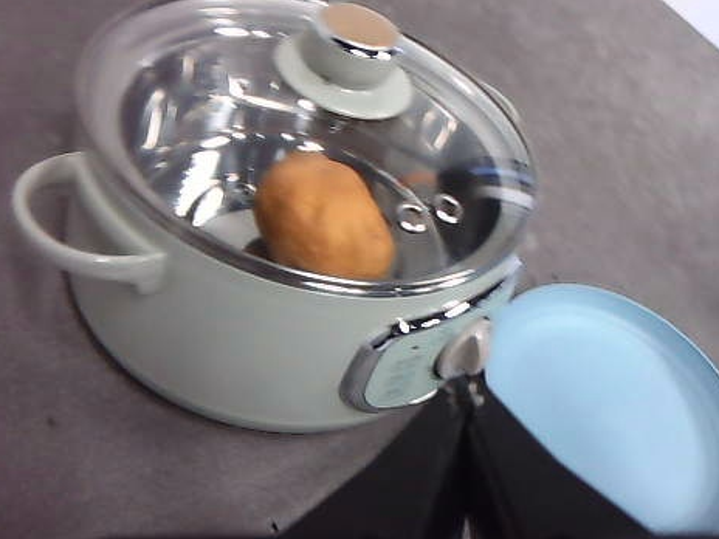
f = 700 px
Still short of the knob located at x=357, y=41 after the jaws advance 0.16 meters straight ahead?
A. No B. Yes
B

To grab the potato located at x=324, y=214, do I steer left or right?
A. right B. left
B

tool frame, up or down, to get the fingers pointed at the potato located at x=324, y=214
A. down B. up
A

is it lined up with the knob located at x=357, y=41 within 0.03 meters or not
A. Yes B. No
B

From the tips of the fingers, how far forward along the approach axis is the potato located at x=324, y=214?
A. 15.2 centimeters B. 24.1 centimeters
B

